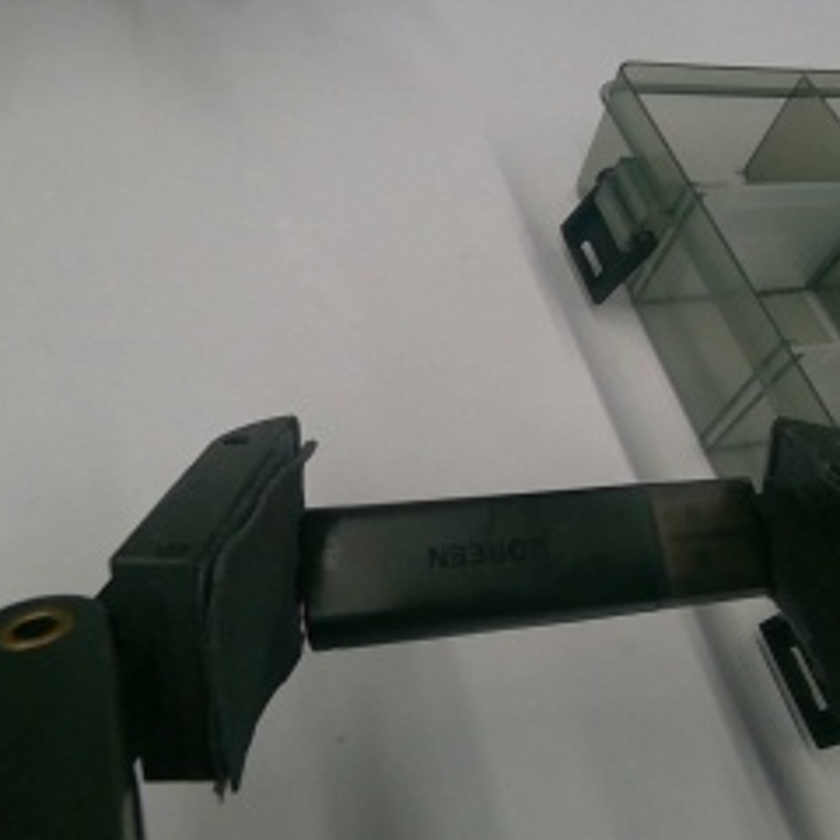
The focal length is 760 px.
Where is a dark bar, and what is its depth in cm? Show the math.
Location: (425, 568)
Edges: (306, 581), (766, 539)
Size in the image = √((766 - 306)² + (581 - 539)²) = 462 px
Physical size ≈ 5.1 cm
Distance from the camera = focal length × physical size / size in the image = 760 × 5.1 / 462 = 8.4 cm
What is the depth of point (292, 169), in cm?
21.5
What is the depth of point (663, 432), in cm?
19.2
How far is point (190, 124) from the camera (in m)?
0.217
